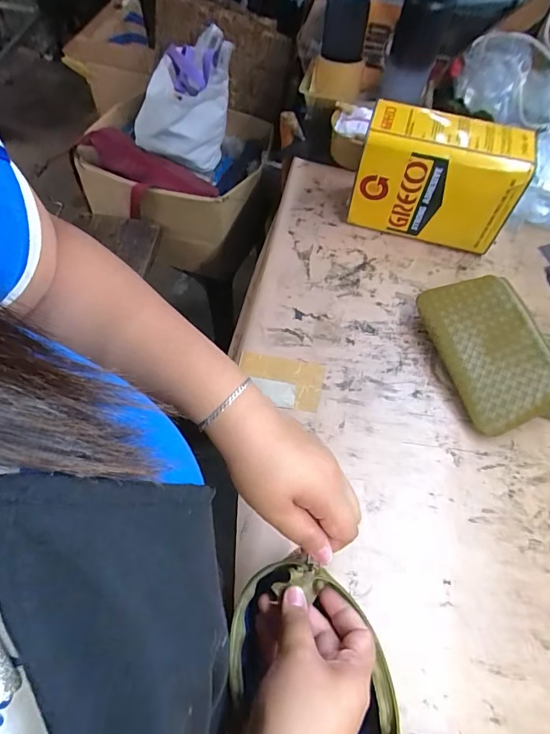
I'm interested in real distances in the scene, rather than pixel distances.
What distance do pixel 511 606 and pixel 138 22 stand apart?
5.638 ft

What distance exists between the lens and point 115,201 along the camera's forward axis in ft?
3.02

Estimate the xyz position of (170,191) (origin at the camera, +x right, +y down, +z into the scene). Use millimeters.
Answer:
(-215, -362, 896)

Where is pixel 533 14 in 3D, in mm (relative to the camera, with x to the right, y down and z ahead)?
(465, -636, 784)

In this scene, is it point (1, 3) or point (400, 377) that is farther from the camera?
point (1, 3)

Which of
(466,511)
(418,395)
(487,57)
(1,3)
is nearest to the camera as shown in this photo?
(466,511)

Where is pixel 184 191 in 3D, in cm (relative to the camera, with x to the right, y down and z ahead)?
(-18.9, -36.6, 90.7)

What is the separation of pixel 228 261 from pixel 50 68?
5.729 feet

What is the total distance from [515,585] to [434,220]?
1.625 feet

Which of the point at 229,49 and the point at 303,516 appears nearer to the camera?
the point at 303,516

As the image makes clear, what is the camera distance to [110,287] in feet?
1.04

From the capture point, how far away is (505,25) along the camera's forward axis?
2.647 ft

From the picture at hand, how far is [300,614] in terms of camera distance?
12.46 inches

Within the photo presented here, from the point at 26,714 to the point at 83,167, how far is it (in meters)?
0.99

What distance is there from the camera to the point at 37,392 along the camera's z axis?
0.518 feet

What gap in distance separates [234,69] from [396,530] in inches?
39.53

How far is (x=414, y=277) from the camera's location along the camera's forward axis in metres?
0.67

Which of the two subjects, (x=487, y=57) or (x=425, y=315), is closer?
(x=425, y=315)

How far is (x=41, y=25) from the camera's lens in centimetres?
197.4

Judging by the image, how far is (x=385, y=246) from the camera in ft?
2.28

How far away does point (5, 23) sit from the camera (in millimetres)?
2008

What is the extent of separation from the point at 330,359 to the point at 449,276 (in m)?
0.26

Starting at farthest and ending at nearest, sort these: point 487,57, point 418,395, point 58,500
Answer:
point 487,57 → point 418,395 → point 58,500
